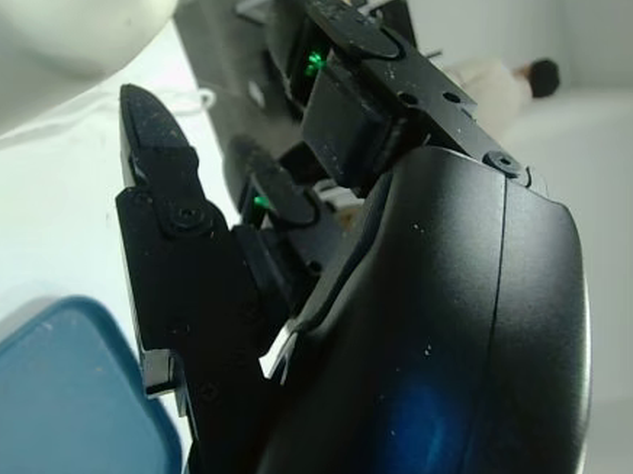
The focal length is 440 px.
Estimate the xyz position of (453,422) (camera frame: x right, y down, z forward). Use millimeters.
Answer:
(17, 23, 54)

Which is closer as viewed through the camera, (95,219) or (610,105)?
(95,219)

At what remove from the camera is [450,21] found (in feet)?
10.45

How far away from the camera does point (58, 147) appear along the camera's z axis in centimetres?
28.6

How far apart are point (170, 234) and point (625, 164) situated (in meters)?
3.53

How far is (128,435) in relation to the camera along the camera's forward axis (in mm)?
263

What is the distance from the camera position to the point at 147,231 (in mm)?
85

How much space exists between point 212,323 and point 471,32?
11.904ft

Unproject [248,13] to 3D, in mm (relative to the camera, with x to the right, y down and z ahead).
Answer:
(-441, -1452, 2837)

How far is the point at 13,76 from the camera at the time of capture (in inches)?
3.47

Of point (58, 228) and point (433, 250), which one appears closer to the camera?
point (433, 250)

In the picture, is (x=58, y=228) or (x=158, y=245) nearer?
(x=158, y=245)

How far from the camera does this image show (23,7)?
0.258 ft

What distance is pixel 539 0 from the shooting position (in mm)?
3135

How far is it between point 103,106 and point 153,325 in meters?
0.33

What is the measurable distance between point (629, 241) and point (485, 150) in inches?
140.93

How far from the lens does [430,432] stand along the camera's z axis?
0.174 feet

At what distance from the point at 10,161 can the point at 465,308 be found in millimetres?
280

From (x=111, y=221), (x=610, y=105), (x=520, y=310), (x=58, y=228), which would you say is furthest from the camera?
(x=610, y=105)

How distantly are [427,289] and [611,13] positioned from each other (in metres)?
3.76

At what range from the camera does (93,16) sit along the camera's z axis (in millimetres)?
94

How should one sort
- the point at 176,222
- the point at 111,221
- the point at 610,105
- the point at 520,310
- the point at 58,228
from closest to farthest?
the point at 520,310
the point at 176,222
the point at 58,228
the point at 111,221
the point at 610,105

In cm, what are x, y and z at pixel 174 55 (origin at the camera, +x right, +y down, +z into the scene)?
(-16.0, -20.5, 48.4)
